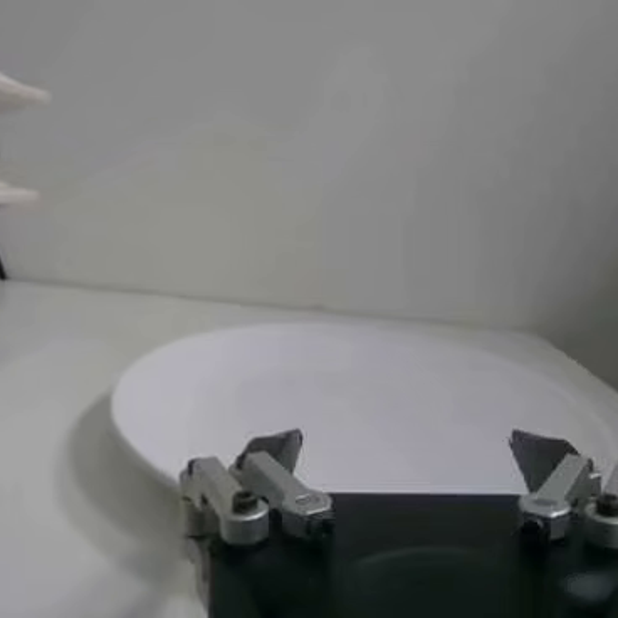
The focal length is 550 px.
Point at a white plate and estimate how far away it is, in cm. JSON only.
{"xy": [407, 403], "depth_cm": 41.6}
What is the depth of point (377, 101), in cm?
61.8
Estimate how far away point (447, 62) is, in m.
0.62
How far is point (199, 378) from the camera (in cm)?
37.6
